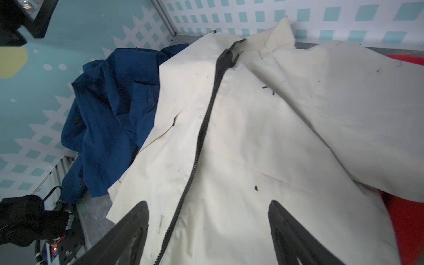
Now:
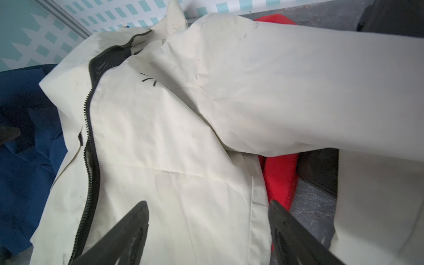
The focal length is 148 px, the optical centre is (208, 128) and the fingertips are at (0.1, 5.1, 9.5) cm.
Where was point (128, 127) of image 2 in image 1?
[241, 125]
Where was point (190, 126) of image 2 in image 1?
[306, 142]
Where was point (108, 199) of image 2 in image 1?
[201, 181]
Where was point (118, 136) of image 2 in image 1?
[229, 130]
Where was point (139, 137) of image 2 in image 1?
[248, 136]
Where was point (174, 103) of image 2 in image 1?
[291, 116]
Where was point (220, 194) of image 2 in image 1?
[335, 217]
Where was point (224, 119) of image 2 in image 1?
[356, 147]
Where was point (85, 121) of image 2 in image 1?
[207, 108]
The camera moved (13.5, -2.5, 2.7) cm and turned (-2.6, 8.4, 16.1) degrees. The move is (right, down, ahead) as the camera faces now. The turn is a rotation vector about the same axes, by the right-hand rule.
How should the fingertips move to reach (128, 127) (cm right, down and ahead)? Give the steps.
In image 1: (241, 125)
Lens distortion: small
With the camera's turn undone = (241, 125) rotated by (2.6, -8.4, -16.1) degrees = (216, 113)
Shift in x = 216 − 128 = 88 px
Pixels from centre = 216 − 208 = 8 px
Depth = (focal length × move right − pixels from centre × move ahead) ÷ shift = (148 × 13.5 − 8 × 2.7) ÷ 88 = (1998 − 21.6) ÷ 88 = 1976.4 ÷ 88 = 22.5 cm
Right of the camera = (x − centre x) × depth ÷ focal length = (128 − 208) × 22.5 ÷ 148 = -12.2 cm
Down from the camera = (y − centre y) × depth ÷ focal length = (127 − 128) × 22.5 ÷ 148 = -0.2 cm
Offset = (right, down, depth) − fingertips = (-12.2, -0.2, 22.5) − (0.1, 5.1, 9.5) = (-12.3, -5.3, 13.0) cm
Is that point where the fingertips would close? no
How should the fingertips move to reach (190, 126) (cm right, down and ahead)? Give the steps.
In image 1: (306, 142)
Lens distortion: small
With the camera's turn undone = (306, 142) rotated by (2.6, -8.4, -16.1) degrees = (277, 112)
Shift in x = 277 − 190 = 87 px
Pixels from centre = 277 − 208 = 69 px
Depth = (focal length × move right − pixels from centre × move ahead) ÷ shift = (148 × 13.5 − 69 × 2.7) ÷ 87 = (1998 − 186.3) ÷ 87 = 1811.7 ÷ 87 = 20.8 cm
Right of the camera = (x − centre x) × depth ÷ focal length = (190 − 208) × 20.8 ÷ 148 = -2.5 cm
Down from the camera = (y − centre y) × depth ÷ focal length = (126 − 128) × 20.8 ÷ 148 = -0.3 cm
Offset = (right, down, depth) − fingertips = (-2.5, -0.3, 20.8) − (0.1, 5.1, 9.5) = (-2.6, -5.4, 11.3) cm
Is that point where the fingertips would close? no
